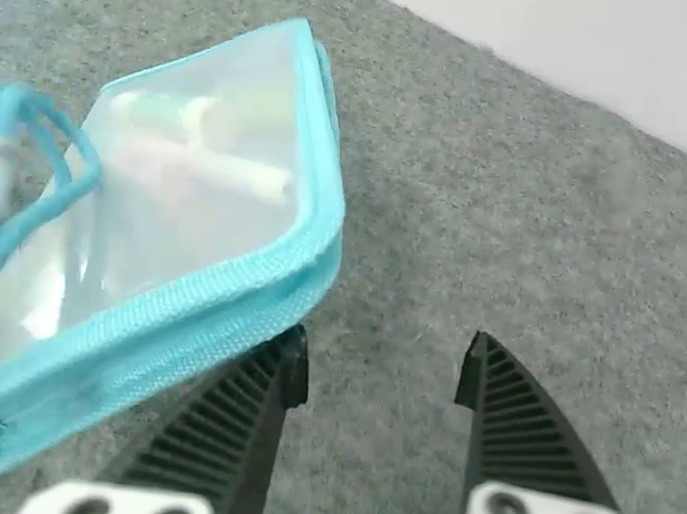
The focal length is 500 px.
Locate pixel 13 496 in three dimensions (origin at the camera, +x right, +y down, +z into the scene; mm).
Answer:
(-128, 93, 195)

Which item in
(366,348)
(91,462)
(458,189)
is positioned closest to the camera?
(91,462)

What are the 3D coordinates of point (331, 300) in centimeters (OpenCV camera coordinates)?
(-0.6, 2.3, 26.2)

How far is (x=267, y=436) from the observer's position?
0.100m

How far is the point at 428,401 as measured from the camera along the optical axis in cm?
24.6

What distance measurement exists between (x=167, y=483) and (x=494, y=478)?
5.2cm

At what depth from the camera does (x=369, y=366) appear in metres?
0.248

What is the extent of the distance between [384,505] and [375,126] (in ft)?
0.744

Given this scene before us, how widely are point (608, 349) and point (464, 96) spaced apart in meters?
0.202

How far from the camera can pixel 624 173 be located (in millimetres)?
362

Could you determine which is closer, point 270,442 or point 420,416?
point 270,442

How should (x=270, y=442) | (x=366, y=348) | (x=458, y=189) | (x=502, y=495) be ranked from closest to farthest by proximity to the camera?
(x=502, y=495) < (x=270, y=442) < (x=366, y=348) < (x=458, y=189)

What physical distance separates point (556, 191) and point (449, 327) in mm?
137

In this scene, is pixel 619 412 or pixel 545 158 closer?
pixel 619 412

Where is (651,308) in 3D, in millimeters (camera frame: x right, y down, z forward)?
(186, 31, 302)

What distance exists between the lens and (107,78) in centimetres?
30.5

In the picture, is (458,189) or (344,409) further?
(458,189)

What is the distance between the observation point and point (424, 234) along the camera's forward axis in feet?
0.970

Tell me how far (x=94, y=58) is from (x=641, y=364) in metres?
0.369

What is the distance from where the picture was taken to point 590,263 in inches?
12.24

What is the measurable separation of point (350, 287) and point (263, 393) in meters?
0.166

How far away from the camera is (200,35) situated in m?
0.344

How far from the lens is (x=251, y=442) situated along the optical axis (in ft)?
0.293
